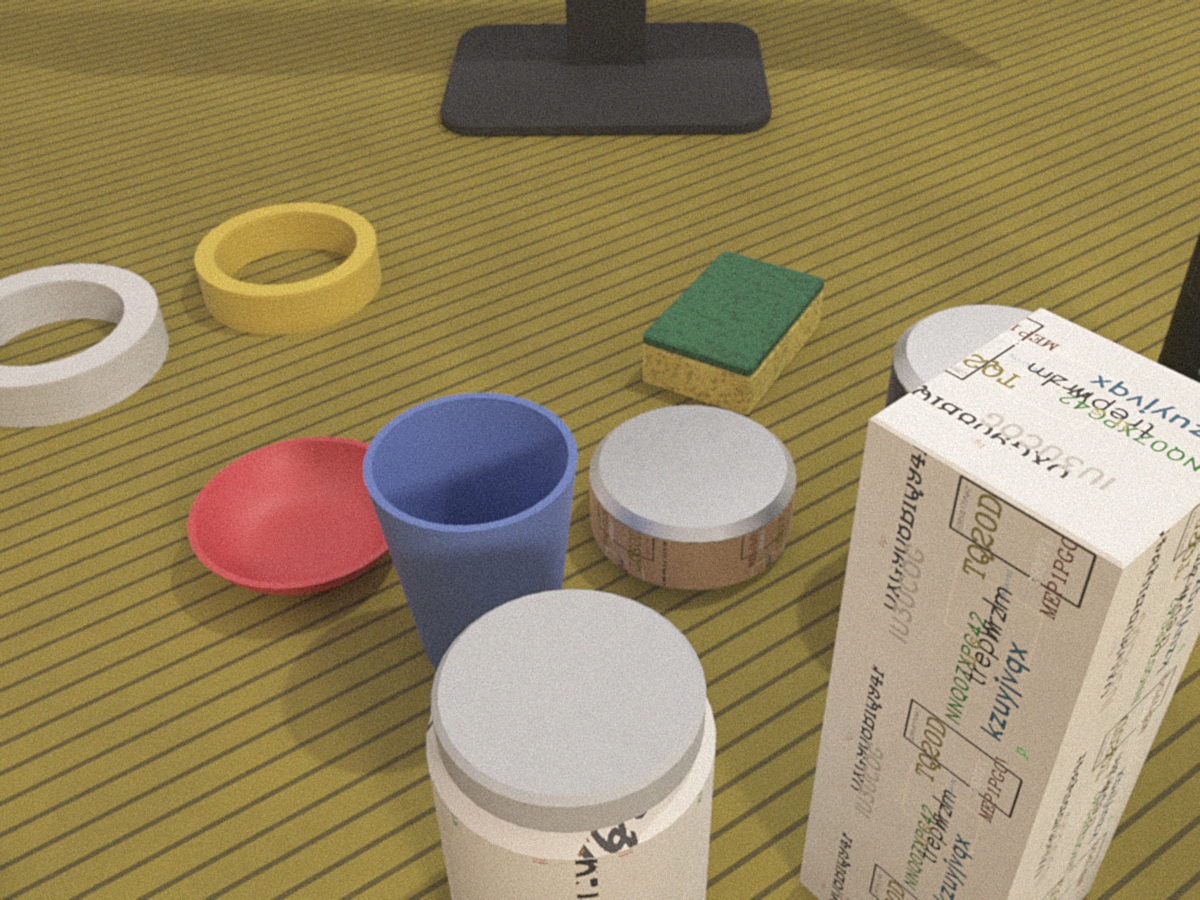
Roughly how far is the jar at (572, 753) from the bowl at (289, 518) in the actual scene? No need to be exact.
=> Roughly 26 cm in a straight line.
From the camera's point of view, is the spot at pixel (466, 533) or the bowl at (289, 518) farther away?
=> It's the bowl at (289, 518).
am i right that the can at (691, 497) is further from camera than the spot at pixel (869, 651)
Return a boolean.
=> true
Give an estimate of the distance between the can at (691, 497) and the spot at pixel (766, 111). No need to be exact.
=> roughly 41 cm
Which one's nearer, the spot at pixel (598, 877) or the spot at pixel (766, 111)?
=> The spot at pixel (598, 877), it seems.
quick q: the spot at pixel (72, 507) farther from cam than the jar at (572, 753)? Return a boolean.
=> true
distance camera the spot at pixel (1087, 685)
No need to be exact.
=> It's about 27 cm away.
